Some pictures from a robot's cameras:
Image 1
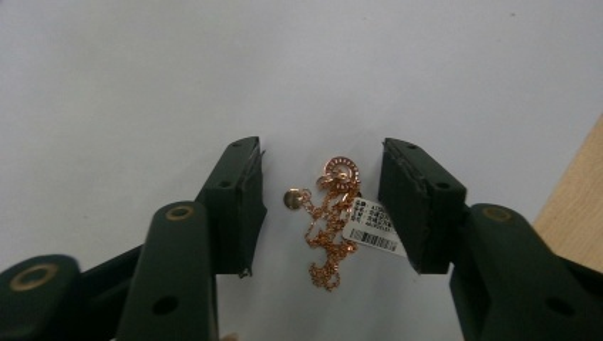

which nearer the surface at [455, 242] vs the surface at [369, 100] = the surface at [455, 242]
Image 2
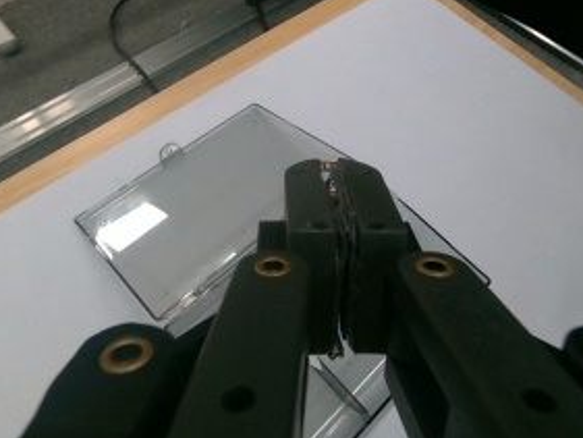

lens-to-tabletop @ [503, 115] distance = 17.3 inches
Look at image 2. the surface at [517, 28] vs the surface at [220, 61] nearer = the surface at [220, 61]
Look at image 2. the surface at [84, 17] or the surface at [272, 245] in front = the surface at [272, 245]
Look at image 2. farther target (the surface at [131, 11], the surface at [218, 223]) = the surface at [131, 11]
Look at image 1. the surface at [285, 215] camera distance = 4.4 inches
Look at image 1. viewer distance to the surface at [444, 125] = 4.6 inches
